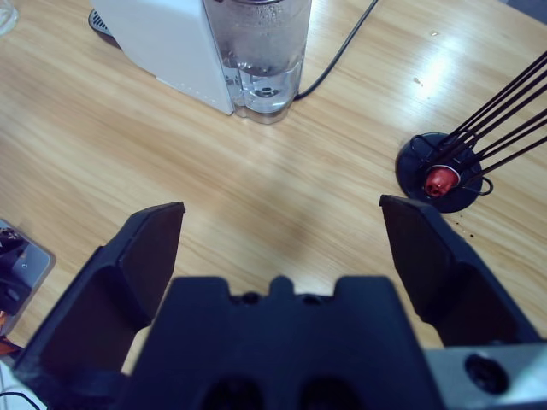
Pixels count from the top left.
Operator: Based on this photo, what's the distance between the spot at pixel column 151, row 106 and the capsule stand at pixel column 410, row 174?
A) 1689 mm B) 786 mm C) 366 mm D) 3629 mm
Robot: C) 366 mm
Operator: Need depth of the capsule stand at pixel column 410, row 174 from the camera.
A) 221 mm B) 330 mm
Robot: B) 330 mm
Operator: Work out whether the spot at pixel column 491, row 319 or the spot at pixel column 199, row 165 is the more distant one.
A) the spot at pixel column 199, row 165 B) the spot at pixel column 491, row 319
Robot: A) the spot at pixel column 199, row 165
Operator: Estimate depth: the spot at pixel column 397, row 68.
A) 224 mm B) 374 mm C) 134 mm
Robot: B) 374 mm
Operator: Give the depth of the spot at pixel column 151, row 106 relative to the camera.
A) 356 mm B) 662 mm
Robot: A) 356 mm
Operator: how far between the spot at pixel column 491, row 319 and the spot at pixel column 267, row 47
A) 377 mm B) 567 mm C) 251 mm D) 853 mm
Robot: C) 251 mm
